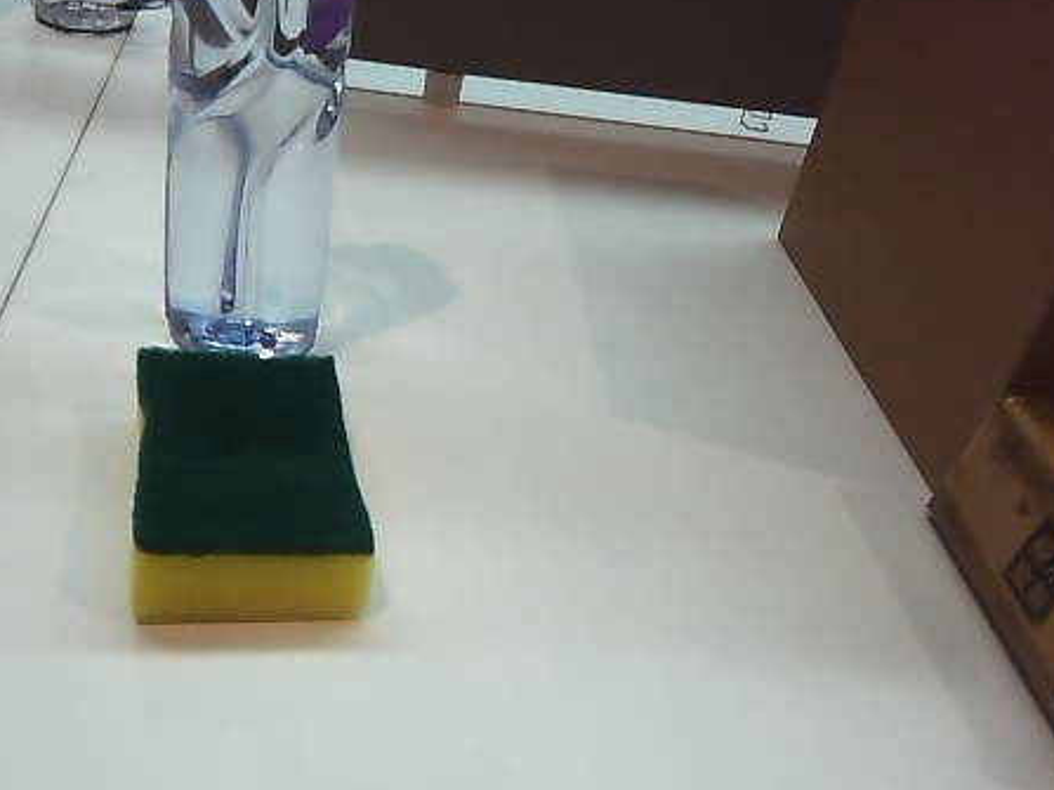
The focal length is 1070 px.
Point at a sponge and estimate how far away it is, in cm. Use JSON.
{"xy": [253, 522], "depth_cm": 31.7}
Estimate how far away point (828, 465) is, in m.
0.430
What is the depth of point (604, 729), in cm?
30.9
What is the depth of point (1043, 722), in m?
0.335
